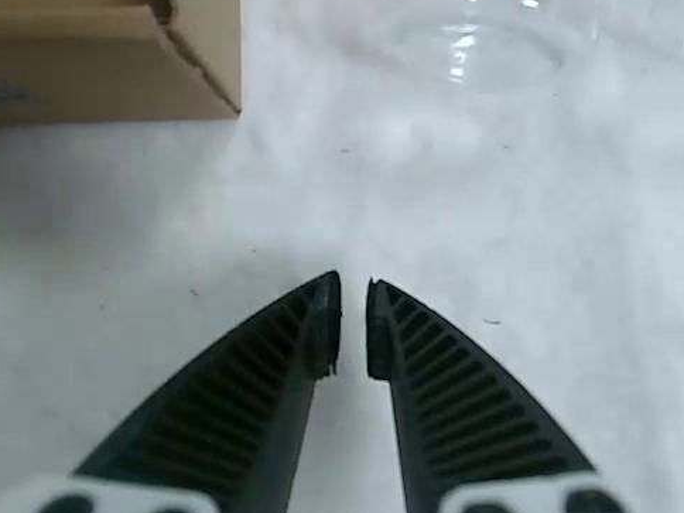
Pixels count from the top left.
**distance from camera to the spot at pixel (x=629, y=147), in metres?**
0.188 m

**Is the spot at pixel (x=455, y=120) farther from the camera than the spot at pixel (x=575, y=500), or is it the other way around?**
The spot at pixel (x=455, y=120)

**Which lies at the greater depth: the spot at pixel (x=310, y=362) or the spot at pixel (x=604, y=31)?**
The spot at pixel (x=604, y=31)

